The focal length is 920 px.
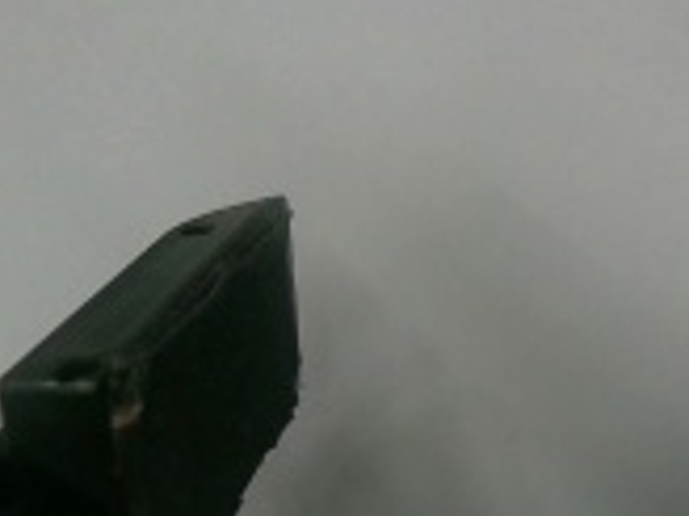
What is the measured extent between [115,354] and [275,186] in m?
0.08

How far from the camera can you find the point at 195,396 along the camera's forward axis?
7.8 cm

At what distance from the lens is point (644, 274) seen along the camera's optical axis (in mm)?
133

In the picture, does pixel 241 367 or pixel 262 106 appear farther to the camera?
pixel 262 106

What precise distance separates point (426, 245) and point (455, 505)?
39mm

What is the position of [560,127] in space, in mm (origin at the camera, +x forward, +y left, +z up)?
(148, -36, 22)

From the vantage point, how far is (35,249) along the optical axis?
14.5 cm

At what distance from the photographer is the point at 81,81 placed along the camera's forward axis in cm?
16.1

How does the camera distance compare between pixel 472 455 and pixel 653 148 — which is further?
pixel 653 148

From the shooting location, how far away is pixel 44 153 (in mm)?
154

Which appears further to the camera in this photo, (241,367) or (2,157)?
(2,157)

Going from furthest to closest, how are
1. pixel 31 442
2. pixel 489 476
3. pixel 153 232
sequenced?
1. pixel 153 232
2. pixel 489 476
3. pixel 31 442

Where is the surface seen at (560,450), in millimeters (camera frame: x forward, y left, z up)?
(122, -29, -26)

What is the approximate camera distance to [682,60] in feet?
0.51

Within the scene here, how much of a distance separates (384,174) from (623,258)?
40 mm

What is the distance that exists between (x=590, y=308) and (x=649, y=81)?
0.05 m

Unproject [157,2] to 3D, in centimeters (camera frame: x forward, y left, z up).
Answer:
(16.9, 3.2, 4.5)

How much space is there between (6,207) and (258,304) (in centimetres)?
7.4

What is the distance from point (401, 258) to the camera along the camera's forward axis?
0.14 metres

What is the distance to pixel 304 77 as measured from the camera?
0.16 meters

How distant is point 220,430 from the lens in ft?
0.27

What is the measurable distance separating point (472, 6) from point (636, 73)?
3.3cm

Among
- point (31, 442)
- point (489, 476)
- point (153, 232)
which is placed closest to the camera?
point (31, 442)
